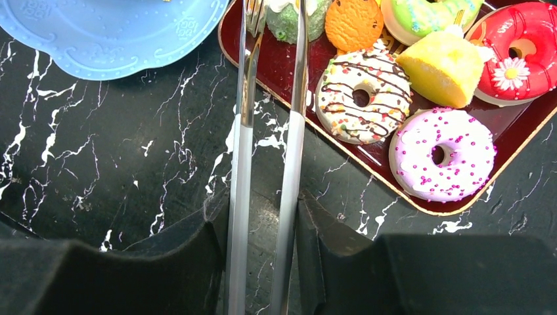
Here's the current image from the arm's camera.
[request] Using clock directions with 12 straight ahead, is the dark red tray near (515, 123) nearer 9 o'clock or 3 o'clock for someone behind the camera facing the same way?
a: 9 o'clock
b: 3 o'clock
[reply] b
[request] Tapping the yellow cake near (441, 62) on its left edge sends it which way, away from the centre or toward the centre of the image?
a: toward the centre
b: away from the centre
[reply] b
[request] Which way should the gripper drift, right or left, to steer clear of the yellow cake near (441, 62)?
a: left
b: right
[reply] a
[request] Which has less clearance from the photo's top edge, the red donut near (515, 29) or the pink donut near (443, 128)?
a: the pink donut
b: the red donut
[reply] b
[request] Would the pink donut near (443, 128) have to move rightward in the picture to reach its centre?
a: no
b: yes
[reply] a
